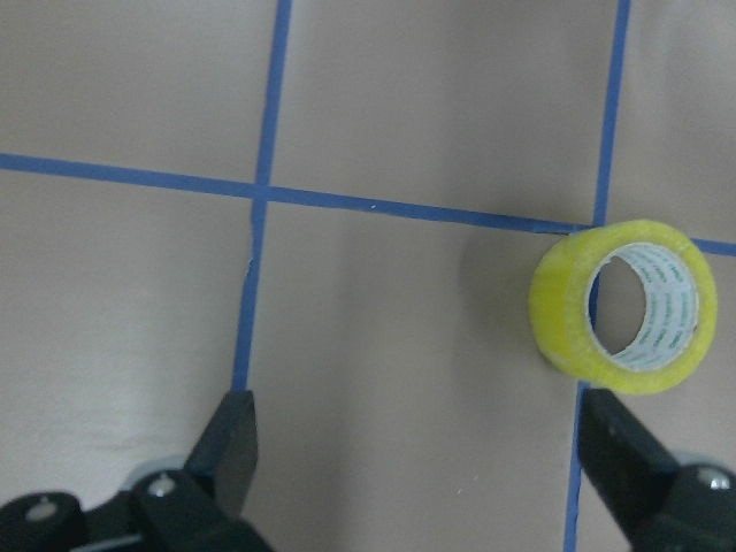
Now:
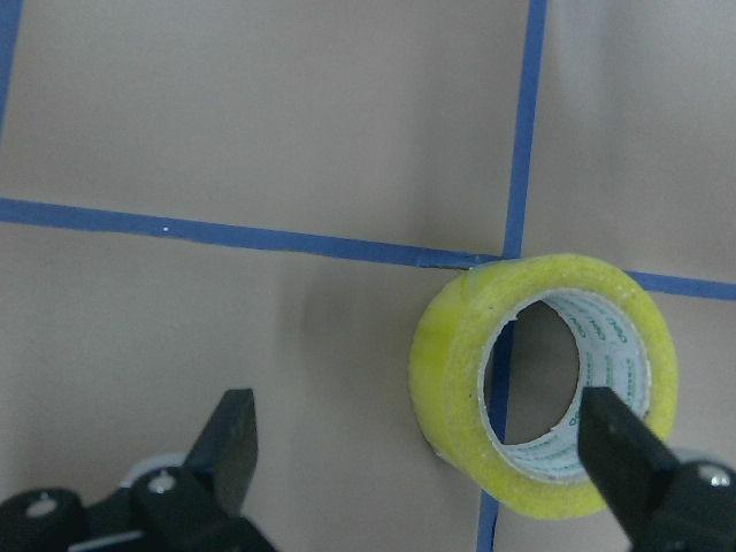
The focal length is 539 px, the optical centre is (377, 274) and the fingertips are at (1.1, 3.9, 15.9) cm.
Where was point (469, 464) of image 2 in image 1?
[578, 356]
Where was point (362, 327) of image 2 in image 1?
[498, 274]
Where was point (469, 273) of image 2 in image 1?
[569, 237]
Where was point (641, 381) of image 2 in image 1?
[691, 307]
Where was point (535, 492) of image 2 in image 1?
[621, 375]
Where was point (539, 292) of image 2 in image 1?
[624, 245]
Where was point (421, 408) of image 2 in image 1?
[539, 328]
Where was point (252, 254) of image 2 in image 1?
[426, 224]
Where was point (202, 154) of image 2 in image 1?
[395, 155]
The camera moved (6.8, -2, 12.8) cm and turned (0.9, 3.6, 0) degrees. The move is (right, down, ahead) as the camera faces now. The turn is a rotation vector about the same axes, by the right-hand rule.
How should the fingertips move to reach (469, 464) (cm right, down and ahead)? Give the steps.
In image 1: (578, 356)
Lens distortion: small
Without the rotation = (578, 356) rotated by (-0.9, -3.6, 0) degrees = (541, 363)
Parallax in y = 363 - 464 = -101 px
Pixels from centre = 363 - 274 = 89 px
Depth = (focal length * move down - pixels from centre * move ahead) / parallax = (539 * (-2) - 89 * 12.8) / (-101) = (-1078 - 1139.2) / (-101) = -2217.2 / (-101) = 22.0 cm
Right of the camera = (x - centre x) * depth / focal length = (469 - 377) * 22.0 / 539 = 3.8 cm
Down from the camera = (y - centre y) * depth / focal length = (464 - 274) * 22.0 / 539 = 7.8 cm
Offset = (right, down, depth) - fingertips = (3.8, 7.8, 22.0) - (1.1, 3.9, 15.9) = (2.7, 3.9, 6.1) cm
Is that point where the fingertips would close? no
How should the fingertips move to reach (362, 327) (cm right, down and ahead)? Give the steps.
In image 1: (498, 274)
Lens distortion: small
Without the rotation = (498, 274) rotated by (-0.9, -3.6, 0) degrees = (463, 282)
Parallax in x = 463 - 362 = 101 px
Pixels from centre = 463 - 377 = 86 px
Depth = (focal length * move right - pixels from centre * move ahead) / parallax = (539 * 6.8 - 86 * 12.8) / 101 = (3665.2 - 1100.8) / 101 = 2564.4 / 101 = 25.4 cm
Right of the camera = (x - centre x) * depth / focal length = (362 - 377) * 25.4 / 539 = -0.7 cm
Down from the camera = (y - centre y) * depth / focal length = (327 - 274) * 25.4 / 539 = 2.5 cm
Offset = (right, down, depth) - fingertips = (-0.7, 2.5, 25.4) - (1.1, 3.9, 15.9) = (-1.8, -1.4, 9.5) cm
Is that point where the fingertips would close? no
